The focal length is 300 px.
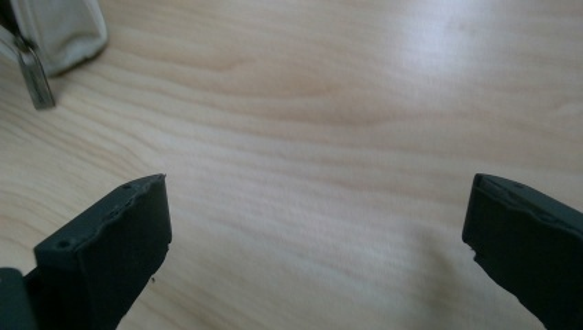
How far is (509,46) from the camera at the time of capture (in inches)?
5.92

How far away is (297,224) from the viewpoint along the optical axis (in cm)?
11.3

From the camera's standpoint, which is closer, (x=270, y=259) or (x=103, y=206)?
(x=103, y=206)

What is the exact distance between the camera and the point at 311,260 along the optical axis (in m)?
0.11

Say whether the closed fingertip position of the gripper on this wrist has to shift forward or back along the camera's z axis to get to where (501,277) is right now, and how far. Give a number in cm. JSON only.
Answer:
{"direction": "back", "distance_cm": 3.8}

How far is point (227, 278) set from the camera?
0.344ft

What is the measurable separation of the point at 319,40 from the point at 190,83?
73 millimetres

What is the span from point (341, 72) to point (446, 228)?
87 mm

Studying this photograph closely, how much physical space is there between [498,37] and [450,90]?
1.89 inches

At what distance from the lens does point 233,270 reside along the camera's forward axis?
0.11 metres

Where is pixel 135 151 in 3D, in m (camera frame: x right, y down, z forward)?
(-0.070, -0.006, 0.134)

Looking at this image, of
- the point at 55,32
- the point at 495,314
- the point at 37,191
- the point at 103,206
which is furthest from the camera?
the point at 55,32

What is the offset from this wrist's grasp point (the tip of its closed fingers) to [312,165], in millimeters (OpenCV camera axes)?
(0, -6, 12)

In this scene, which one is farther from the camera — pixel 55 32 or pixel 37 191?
pixel 55 32

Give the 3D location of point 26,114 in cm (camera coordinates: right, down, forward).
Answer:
(-13.3, -2.5, 14.9)

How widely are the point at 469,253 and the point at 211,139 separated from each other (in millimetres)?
112

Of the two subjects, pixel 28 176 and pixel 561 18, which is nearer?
pixel 28 176

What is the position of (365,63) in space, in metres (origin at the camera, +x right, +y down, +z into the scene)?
(0.038, -0.051, 0.151)

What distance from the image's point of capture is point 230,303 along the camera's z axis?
0.331 ft

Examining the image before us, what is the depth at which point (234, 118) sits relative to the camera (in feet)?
0.46

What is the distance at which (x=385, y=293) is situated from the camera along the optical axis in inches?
3.90

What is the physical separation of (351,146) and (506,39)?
4.17 inches

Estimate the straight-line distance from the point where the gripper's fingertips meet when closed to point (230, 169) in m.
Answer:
0.04

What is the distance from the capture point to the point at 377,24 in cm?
16.7

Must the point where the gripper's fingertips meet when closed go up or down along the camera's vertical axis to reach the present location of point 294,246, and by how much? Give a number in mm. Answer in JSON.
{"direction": "down", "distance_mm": 23}

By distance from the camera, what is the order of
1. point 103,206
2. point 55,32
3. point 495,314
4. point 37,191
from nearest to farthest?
point 103,206, point 495,314, point 37,191, point 55,32

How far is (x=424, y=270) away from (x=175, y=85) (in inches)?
5.49
